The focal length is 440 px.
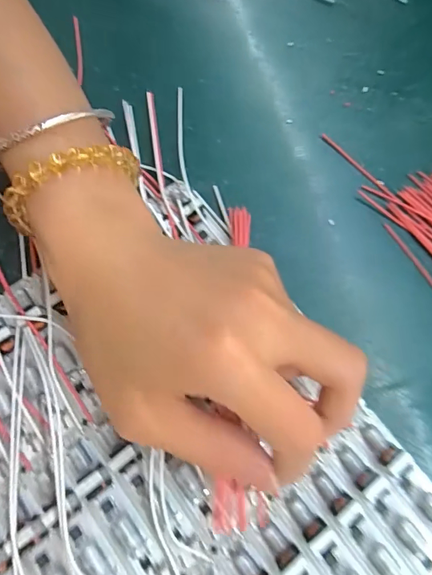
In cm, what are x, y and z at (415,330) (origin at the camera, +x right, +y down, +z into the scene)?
(10.0, 2.1, 21.3)

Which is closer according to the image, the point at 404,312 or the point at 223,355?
the point at 223,355

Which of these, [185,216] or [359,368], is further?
[185,216]

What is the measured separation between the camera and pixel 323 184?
236 mm

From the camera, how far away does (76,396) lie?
21.2 cm

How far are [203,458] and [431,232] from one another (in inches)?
6.34

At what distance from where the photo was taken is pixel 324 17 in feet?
0.85

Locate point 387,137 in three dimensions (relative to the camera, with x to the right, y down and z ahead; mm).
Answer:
(100, -88, 239)

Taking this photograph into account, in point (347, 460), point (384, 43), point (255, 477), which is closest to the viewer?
point (255, 477)

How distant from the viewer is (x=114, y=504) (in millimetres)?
201

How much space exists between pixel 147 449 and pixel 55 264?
3.57 inches

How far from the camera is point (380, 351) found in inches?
8.31

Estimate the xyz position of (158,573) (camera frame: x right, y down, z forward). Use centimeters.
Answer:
(-2.2, 11.5, 19.4)

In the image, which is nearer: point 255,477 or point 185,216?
point 255,477

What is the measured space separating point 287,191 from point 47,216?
12.4cm

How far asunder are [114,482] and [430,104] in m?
0.26

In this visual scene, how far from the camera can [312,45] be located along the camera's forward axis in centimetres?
25.4

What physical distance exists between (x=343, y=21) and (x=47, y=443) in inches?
11.27

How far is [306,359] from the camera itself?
153mm

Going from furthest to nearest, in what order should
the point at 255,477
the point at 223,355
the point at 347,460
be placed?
1. the point at 347,460
2. the point at 255,477
3. the point at 223,355

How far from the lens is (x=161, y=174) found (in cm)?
24.0

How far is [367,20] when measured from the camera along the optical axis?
257mm
